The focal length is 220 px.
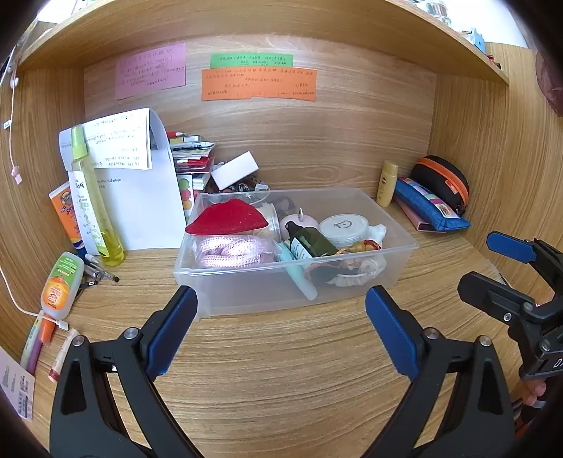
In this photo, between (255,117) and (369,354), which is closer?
(369,354)

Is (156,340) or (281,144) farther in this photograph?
(281,144)

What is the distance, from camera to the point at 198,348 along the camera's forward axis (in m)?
0.181

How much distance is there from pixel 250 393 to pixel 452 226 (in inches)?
16.14

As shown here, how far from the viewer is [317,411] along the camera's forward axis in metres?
0.133

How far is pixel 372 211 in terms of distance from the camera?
11.87 inches

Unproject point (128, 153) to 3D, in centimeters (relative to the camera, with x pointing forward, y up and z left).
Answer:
(19.0, 8.5, 17.5)

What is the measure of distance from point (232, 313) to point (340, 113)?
0.390 meters

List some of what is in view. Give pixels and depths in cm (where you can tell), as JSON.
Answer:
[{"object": "clear plastic bin", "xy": [405, 243]}, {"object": "red lip-shaped pouch", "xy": [227, 218], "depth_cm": 20.1}, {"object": "orange tube", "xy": [65, 215]}, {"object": "tall yellow spray bottle", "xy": [93, 201]}, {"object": "round white jar", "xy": [344, 226], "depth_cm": 26.2}, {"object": "dark green bottle", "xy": [311, 243], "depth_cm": 22.2}]

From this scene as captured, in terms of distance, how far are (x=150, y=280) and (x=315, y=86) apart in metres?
0.421

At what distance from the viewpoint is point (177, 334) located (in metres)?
0.080

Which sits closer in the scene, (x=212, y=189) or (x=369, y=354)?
(x=369, y=354)

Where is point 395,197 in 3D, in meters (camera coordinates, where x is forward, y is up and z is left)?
(0.449, 0.073, -0.261)

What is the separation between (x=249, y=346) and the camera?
189mm

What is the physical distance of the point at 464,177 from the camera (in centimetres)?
31.7

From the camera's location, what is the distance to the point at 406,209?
41.1 cm

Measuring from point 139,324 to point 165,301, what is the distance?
0.148 ft

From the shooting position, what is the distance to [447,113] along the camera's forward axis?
34.0 centimetres
